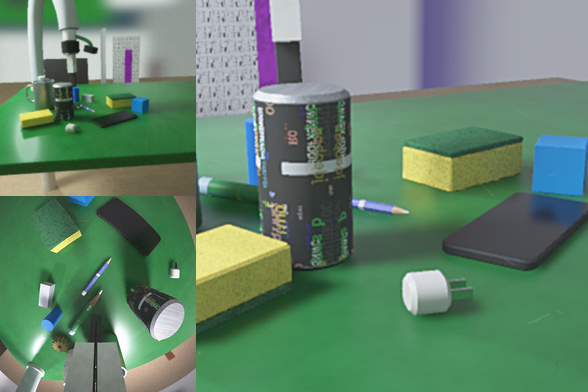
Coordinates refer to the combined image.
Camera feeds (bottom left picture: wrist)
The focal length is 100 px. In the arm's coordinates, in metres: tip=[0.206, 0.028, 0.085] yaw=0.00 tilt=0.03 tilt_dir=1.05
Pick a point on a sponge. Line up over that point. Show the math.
Sponge: pixel (55, 226)
Going straight down, the gripper lands at: (96, 302)
Gap right in the image ≈ -0.077 m
Gap up in the image ≈ 0.158 m
Image right, in the arm's axes = (cos(yaw), sin(yaw)) = (cos(0.00), sin(0.00)) = (1.000, 0.000)
Image up, in the arm's axes = (-sin(yaw), cos(yaw)) = (0.000, 1.000)
Move = gap right · image right + gap up · image up = -0.077 · (1.000, 0.000) + 0.158 · (0.000, 1.000) = (-0.077, 0.158) m
Goal = tip + move = (0.206, 0.028) + (-0.077, 0.158) = (0.129, 0.186) m
Distance to move = √((-0.077)² + 0.158²) = 0.176 m
Lined up to begin with (within 0.02 m)? 0.176 ≥ 0.02, so no
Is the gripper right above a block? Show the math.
Block: pixel (46, 294)
Going straight down, the gripper lands at: (96, 302)
Gap right in the image ≈ -0.105 m
Gap up in the image ≈ 0.022 m
Image right, in the arm's axes = (cos(yaw), sin(yaw)) = (cos(0.00), sin(0.00)) = (1.000, 0.000)
Image up, in the arm's axes = (-sin(yaw), cos(yaw)) = (0.000, 1.000)
Move = gap right · image right + gap up · image up = -0.105 · (1.000, 0.000) + 0.022 · (0.000, 1.000) = (-0.105, 0.022) m
Goal = tip + move = (0.206, 0.028) + (-0.105, 0.022) = (0.101, 0.050) m
Distance to move = √((-0.105)² + 0.022²) = 0.107 m
Lined up (within 0.02 m)? 0.107 ≥ 0.02, so no
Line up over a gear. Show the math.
Gear: pixel (61, 343)
Going straight down, the gripper lands at: (96, 302)
Gap right in the image ≈ -0.094 m
Gap up in the image ≈ -0.113 m
Image right, in the arm's axes = (cos(yaw), sin(yaw)) = (cos(0.00), sin(0.00)) = (1.000, 0.000)
Image up, in the arm's axes = (-sin(yaw), cos(yaw)) = (0.000, 1.000)
Move = gap right · image right + gap up · image up = -0.094 · (1.000, 0.000) + (-0.113) · (0.000, 1.000) = (-0.094, -0.113) m
Goal = tip + move = (0.206, 0.028) + (-0.094, -0.113) = (0.112, -0.085) m
Distance to move = √((-0.094)² + (-0.113)²) = 0.147 m
Lined up to begin with (within 0.02 m)? 0.147 ≥ 0.02, so no
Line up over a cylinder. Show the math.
Cylinder: pixel (51, 319)
Going straight down, the gripper lands at: (96, 302)
Gap right in the image ≈ -0.087 m
Gap up in the image ≈ -0.022 m
Image right, in the arm's axes = (cos(yaw), sin(yaw)) = (cos(0.00), sin(0.00)) = (1.000, 0.000)
Image up, in the arm's axes = (-sin(yaw), cos(yaw)) = (0.000, 1.000)
Move = gap right · image right + gap up · image up = -0.087 · (1.000, 0.000) + (-0.022) · (0.000, 1.000) = (-0.087, -0.022) m
Goal = tip + move = (0.206, 0.028) + (-0.087, -0.022) = (0.119, 0.006) m
Distance to move = √((-0.087)² + (-0.022)²) = 0.090 m
Lined up to begin with (within 0.02 m)? 0.090 ≥ 0.02, so no
